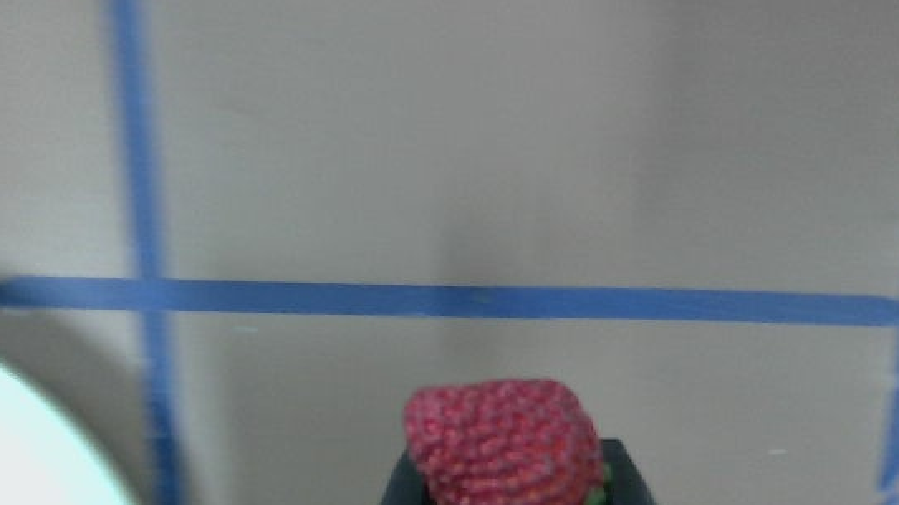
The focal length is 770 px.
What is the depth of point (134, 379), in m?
0.237
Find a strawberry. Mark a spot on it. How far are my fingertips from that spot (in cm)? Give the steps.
Where the fingertips would meet: at (512, 488), depth ≈ 15.9 cm
Strawberry: at (504, 452), depth ≈ 13.0 cm
Forward = object depth - fingertip depth = 13.0 - 15.9 = -2.9 cm
Right of the fingertips ≈ -0.4 cm
Down from the fingertips ≈ -1.3 cm
Distance = sqrt(forward^2 + right^2 + down^2) = sqrt((-2.9)^2 + (-0.4)^2 + (-1.3)^2) = 3.2 cm
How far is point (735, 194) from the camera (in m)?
0.233
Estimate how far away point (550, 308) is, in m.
0.238
